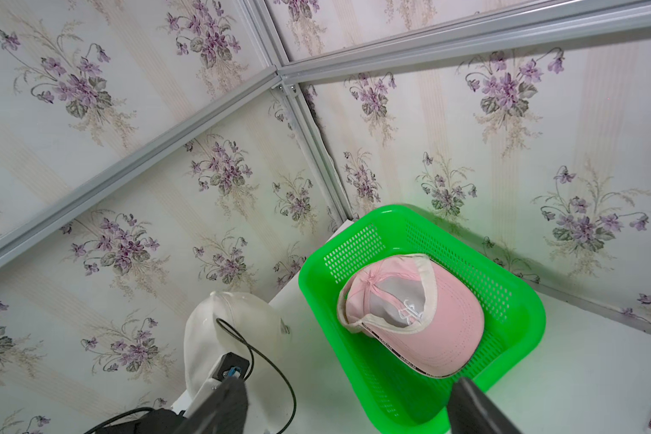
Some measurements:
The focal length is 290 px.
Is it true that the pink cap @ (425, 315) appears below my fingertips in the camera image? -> no
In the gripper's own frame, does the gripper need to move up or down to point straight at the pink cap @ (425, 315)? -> down
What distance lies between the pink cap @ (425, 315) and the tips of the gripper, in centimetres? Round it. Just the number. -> 44
